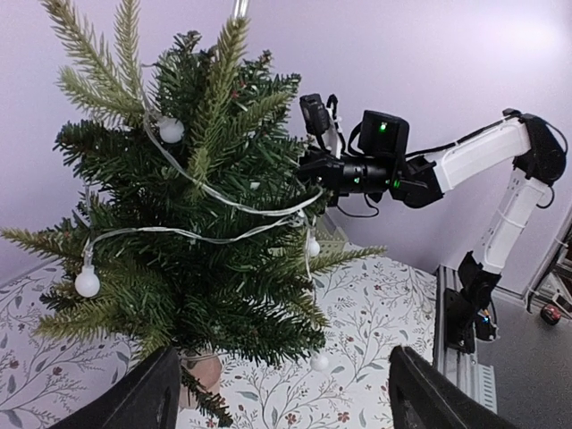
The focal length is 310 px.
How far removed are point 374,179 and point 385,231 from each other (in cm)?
40.8

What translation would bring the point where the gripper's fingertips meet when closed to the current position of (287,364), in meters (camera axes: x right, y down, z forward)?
(0.006, 0.180, 0.325)

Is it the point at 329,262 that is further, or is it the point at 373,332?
the point at 373,332

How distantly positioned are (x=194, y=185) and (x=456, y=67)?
27.17 inches

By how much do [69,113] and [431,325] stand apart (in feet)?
2.67

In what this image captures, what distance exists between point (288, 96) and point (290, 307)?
0.15 m

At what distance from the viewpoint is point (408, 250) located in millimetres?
785

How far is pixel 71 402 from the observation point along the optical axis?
26.9cm

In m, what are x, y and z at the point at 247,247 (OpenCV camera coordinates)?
(-0.026, 0.026, 0.216)

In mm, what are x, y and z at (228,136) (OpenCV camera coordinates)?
(-34, -46, 182)

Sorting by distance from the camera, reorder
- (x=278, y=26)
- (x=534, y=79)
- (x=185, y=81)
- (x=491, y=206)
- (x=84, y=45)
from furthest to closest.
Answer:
(x=278, y=26) > (x=491, y=206) > (x=534, y=79) > (x=185, y=81) > (x=84, y=45)

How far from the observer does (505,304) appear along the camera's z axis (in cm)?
62.7

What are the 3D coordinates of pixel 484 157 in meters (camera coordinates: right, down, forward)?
(0.313, -0.081, 0.398)

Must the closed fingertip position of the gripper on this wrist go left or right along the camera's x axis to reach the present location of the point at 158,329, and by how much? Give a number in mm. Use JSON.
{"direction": "left", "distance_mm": 82}

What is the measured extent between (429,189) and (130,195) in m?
0.40

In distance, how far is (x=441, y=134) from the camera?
655 mm

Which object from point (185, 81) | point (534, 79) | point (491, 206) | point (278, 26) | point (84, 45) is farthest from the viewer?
point (278, 26)

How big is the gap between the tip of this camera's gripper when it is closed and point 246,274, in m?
0.13

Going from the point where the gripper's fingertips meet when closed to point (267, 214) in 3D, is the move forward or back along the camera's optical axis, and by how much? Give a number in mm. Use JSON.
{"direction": "forward", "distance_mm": 114}

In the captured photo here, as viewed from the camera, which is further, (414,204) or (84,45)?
(414,204)

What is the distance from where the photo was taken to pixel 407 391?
0.08 m

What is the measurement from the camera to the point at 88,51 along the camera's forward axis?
11.4 cm

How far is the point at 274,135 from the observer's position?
0.20m

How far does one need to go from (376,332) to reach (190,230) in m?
0.44

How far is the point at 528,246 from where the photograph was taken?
62.3cm

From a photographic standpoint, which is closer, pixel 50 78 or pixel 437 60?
pixel 50 78

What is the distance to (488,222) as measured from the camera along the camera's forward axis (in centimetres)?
66.4
